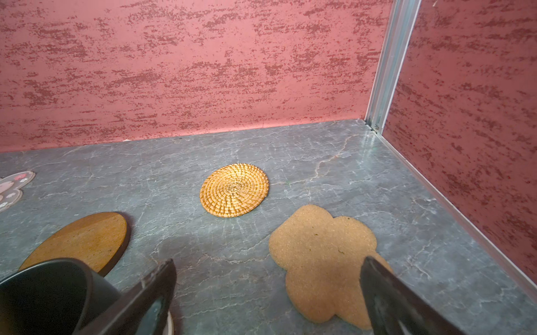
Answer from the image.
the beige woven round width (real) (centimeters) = 10.6
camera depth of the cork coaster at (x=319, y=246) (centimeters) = 21.3
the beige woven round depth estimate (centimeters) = 28.8
